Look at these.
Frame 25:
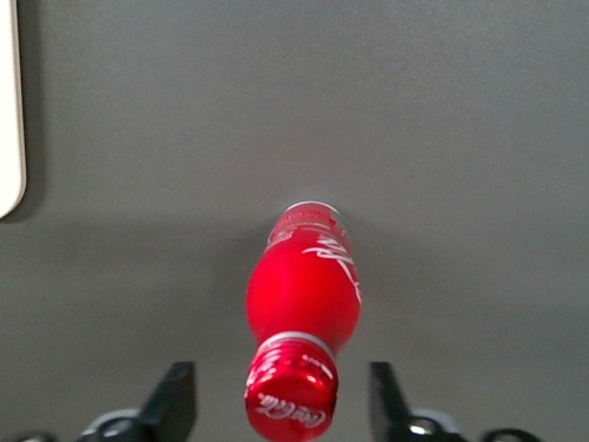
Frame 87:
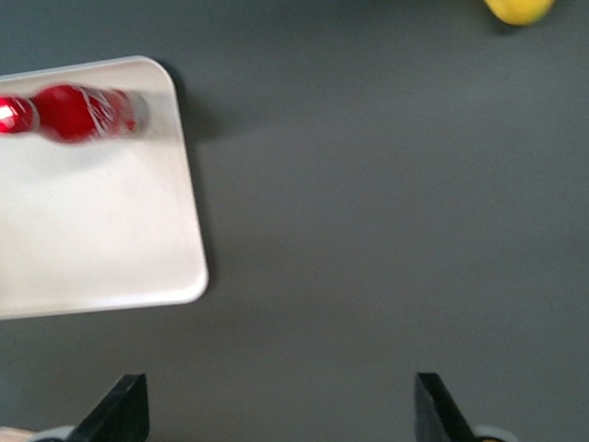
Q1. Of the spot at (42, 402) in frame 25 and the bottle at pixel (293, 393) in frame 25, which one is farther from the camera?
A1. The spot at (42, 402) in frame 25.

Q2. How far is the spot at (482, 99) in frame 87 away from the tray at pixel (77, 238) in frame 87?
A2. 18.1 in.

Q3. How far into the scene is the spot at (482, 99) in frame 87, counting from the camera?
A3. 17.5 in.

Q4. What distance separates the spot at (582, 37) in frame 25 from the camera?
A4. 10.5 in.

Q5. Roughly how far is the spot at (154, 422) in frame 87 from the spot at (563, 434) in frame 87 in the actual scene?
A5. 18.8 in.

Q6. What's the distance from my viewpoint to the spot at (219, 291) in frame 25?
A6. 12.2 in.

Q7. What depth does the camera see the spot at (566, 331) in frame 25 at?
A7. 11.9 in.

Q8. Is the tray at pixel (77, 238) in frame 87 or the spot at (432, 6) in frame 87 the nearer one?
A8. The spot at (432, 6) in frame 87.

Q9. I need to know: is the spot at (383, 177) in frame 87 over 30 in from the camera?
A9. No.

